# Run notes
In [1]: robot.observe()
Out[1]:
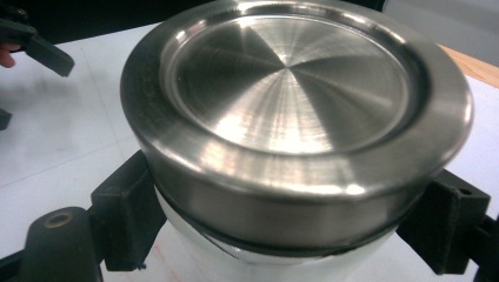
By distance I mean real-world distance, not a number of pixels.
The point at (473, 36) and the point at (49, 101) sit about 183 cm from each other.
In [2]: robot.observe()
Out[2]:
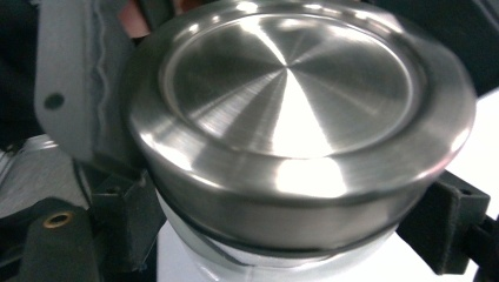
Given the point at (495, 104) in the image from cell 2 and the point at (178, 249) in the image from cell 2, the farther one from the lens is the point at (495, 104) in the image from cell 2.
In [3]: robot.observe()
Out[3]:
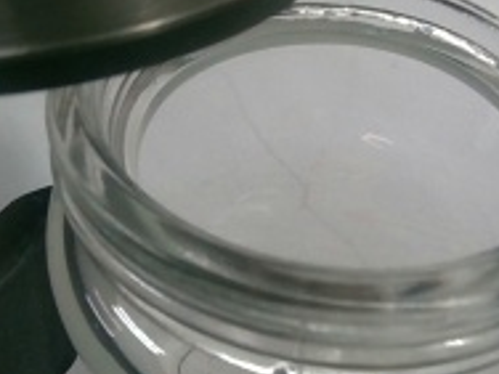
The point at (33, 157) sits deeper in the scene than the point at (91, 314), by 24 cm.
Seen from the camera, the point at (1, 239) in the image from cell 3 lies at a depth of 8 cm.
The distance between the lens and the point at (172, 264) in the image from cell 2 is 19 cm.
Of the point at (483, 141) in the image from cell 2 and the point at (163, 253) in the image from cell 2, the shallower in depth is the point at (163, 253) in the image from cell 2.
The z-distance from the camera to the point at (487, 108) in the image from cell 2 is 29 cm.
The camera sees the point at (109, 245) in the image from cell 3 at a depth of 7 cm.
